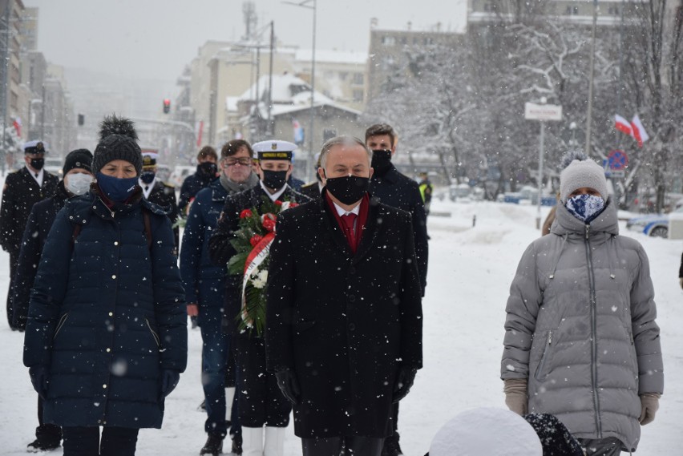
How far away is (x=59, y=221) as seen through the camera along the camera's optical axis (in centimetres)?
461

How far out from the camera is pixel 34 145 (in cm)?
1017

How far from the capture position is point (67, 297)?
14.9ft

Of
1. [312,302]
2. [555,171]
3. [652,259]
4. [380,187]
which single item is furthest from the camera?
[555,171]

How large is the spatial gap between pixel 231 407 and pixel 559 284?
3015 mm

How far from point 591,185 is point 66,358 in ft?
8.18

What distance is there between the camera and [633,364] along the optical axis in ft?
14.5

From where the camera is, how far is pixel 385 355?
4.36 meters

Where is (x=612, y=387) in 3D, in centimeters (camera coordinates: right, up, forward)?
(117, -69, 434)

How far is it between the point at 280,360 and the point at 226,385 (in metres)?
2.61

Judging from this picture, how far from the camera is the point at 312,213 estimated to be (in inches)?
175

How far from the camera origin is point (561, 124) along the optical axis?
5466 cm

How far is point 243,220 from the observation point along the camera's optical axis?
19.8ft

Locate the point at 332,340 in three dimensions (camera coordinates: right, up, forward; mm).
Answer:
(-40, -484, 4328)

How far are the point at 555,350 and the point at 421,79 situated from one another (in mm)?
75243

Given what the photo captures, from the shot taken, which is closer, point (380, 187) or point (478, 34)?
point (380, 187)

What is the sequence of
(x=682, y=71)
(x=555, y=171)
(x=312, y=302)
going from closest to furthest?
1. (x=312, y=302)
2. (x=682, y=71)
3. (x=555, y=171)

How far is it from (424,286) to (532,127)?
1977 inches

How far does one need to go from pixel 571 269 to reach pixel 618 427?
2.34 ft

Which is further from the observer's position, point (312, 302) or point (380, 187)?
point (380, 187)

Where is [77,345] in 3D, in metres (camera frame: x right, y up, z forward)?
(-1.18, -0.52, 4.50)

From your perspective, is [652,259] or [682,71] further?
[682,71]

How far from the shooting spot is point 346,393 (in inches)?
172
